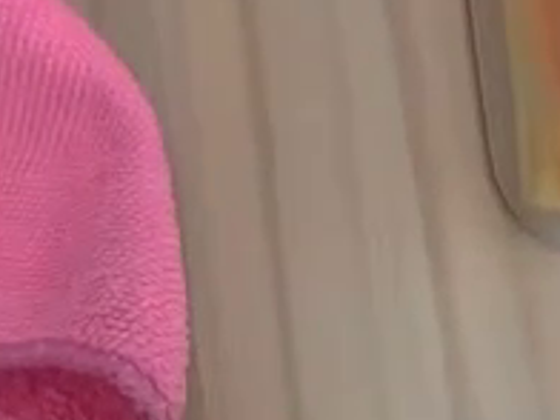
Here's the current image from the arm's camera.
Depth of point (x=435, y=1) from the viewer?
A) 0.119m
B) 0.257m
B)
Give the depth of point (x=304, y=375) relative to the camera.
A) 0.237m
B) 0.400m
A)
Point (x=384, y=218) to point (x=435, y=1), how far?
A) 0.091m
B) 0.058m
B)
What's the camera depth reading for point (x=384, y=218)?
A) 0.171m
B) 0.247m
B)
What's the range from the camera to point (x=512, y=241)?
A) 0.252m
B) 0.069m
C) 0.164m
D) 0.107m
A)
Point (x=512, y=241) to point (x=201, y=370), how far?
A) 0.086m
B) 0.045m
C) 0.012m
D) 0.023m
A)
Camera distance of point (x=490, y=207)?
A) 0.449m
B) 0.252m
B)
From where this photo was taken, how far away is point (x=201, y=370)?
A) 0.637m
B) 0.384m
C) 0.232m
D) 1.057m
C)
